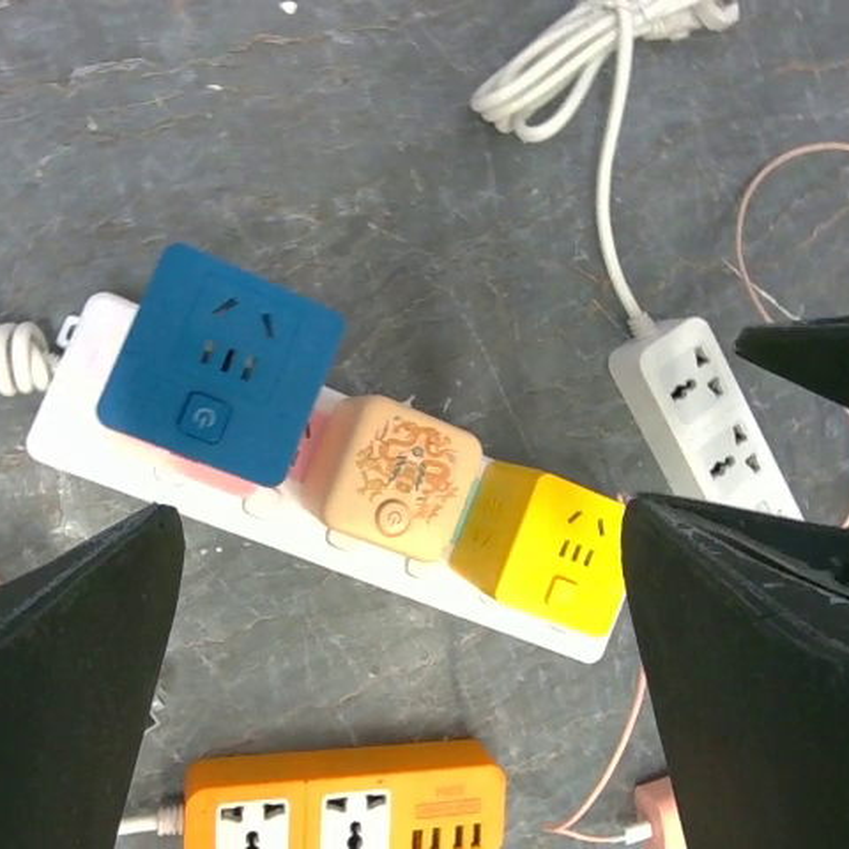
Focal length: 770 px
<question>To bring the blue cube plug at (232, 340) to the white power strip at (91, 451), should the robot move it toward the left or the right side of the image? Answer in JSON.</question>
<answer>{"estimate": "left"}</answer>
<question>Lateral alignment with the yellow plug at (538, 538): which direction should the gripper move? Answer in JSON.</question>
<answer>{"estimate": "right"}</answer>
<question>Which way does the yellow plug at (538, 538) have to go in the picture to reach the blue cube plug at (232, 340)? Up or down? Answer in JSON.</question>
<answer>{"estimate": "up"}</answer>
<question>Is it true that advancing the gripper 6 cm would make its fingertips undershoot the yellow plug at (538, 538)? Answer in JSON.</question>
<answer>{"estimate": true}</answer>
